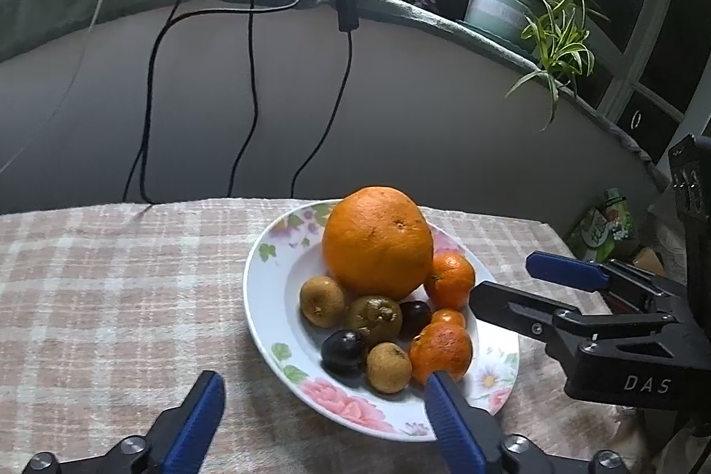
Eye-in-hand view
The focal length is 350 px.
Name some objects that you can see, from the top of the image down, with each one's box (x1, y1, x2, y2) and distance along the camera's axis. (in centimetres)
1. large orange fruit: [322, 187, 433, 300]; 18.7 cm
2. white floral plate: [243, 201, 519, 442]; 21.2 cm
3. brown round fruit: [300, 276, 347, 328]; 18.9 cm
4. brown round fruit: [344, 296, 402, 348]; 18.5 cm
5. dark purple fruit: [399, 300, 432, 340]; 20.2 cm
6. large orange fruit: [408, 322, 473, 385]; 17.1 cm
7. dark purple fruit: [320, 329, 366, 374]; 17.2 cm
8. brown round fruit: [366, 342, 412, 394]; 17.2 cm

